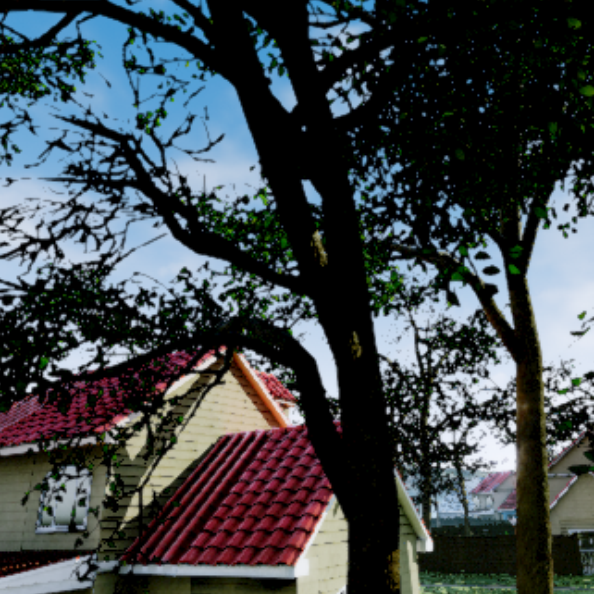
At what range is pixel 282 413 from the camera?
21062 mm

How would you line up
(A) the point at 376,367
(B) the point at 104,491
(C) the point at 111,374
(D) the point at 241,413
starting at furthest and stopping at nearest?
(D) the point at 241,413 → (B) the point at 104,491 → (C) the point at 111,374 → (A) the point at 376,367

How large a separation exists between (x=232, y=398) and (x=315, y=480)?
5772mm

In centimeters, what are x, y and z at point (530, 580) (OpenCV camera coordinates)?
(704, 847, 1691)

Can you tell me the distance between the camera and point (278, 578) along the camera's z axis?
1293 centimetres

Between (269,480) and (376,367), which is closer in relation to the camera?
(376,367)

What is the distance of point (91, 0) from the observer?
6948mm

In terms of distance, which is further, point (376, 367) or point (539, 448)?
point (539, 448)

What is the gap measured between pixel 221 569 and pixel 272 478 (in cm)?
264

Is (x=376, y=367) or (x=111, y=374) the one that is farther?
(x=111, y=374)

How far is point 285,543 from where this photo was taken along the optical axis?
12934 millimetres

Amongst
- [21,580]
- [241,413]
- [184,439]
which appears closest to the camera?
[21,580]

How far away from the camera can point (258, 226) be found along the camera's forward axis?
14434mm

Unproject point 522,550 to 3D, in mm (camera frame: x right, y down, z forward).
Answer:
(6976, 7761, 17330)

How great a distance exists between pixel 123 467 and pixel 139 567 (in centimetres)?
246

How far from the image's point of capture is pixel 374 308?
48.1 feet

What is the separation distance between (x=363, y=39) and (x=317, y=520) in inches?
387

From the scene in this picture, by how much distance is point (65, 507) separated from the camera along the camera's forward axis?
52.7 ft

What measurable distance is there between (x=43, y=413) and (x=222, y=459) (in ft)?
19.2

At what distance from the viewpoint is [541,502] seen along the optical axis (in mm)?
17578

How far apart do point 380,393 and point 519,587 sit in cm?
1594

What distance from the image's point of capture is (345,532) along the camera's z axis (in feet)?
47.4

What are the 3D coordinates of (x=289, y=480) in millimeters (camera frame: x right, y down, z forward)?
(-65, 4584, 14924)
